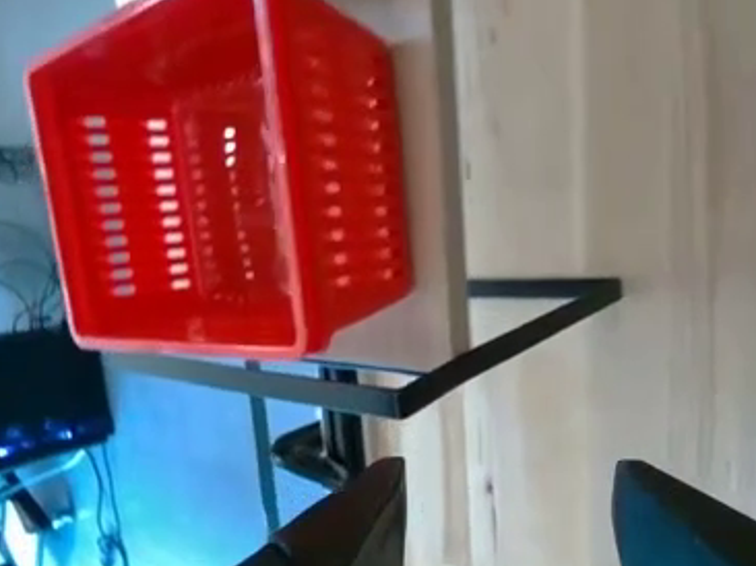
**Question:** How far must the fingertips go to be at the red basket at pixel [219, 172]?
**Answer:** The red basket at pixel [219, 172] lies roughly 24.6 cm from the fingertips.

